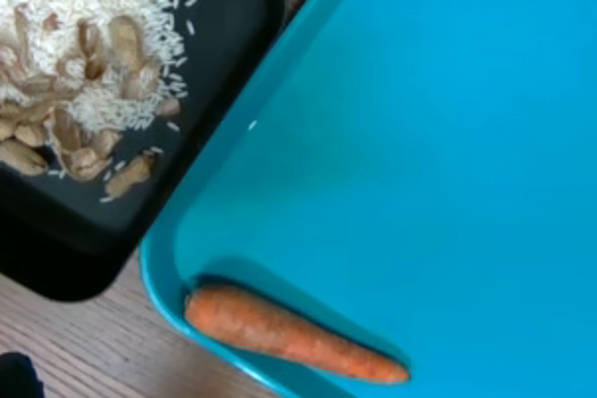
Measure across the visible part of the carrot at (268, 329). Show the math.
Real size ≈ 12.8 cm
Edges: (187, 299), (406, 381)
Size in pixels = √((406 − 187)² + (381 − 299)²) = 234 px
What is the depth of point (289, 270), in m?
0.343
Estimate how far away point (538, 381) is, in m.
0.373
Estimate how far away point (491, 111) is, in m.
0.335
